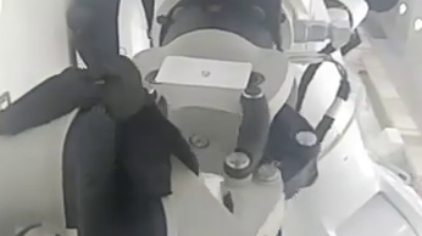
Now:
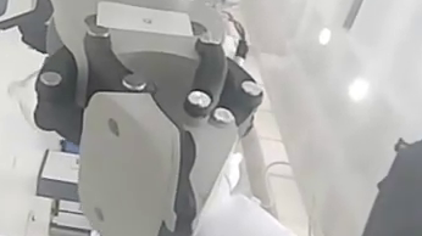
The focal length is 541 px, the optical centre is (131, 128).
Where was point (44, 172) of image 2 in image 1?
out of view
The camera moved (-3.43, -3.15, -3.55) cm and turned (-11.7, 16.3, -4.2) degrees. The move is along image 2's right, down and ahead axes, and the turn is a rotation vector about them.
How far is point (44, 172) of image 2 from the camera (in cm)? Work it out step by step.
Match in image 1: out of view, so can't triangulate
Estimated depth ≈ 543.6 cm
